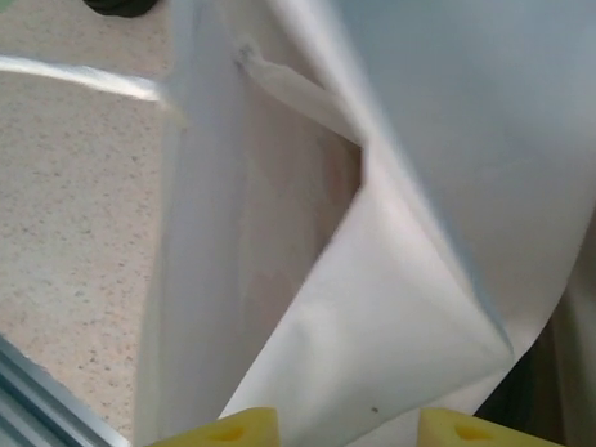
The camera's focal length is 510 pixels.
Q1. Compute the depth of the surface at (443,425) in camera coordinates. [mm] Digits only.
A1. 77

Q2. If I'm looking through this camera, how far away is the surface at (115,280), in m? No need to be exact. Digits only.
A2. 0.43

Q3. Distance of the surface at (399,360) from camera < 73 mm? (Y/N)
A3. N

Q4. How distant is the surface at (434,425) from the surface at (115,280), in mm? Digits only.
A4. 391

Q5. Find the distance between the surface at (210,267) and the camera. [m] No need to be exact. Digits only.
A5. 0.14

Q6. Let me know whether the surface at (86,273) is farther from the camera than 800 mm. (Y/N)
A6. N

